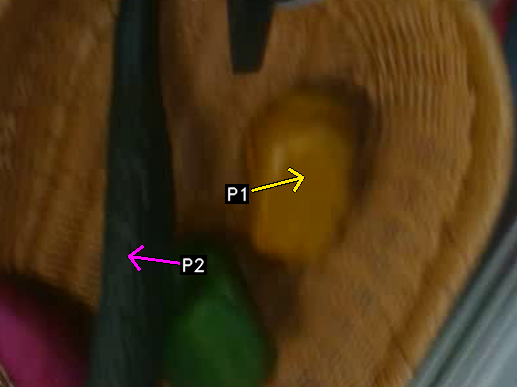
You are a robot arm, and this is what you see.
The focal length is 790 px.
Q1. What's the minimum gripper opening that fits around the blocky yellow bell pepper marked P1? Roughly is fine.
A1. about 6 cm

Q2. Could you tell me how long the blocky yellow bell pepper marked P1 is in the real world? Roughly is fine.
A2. about 9 cm

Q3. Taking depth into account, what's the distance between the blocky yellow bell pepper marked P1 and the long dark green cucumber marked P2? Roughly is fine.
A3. about 9 cm

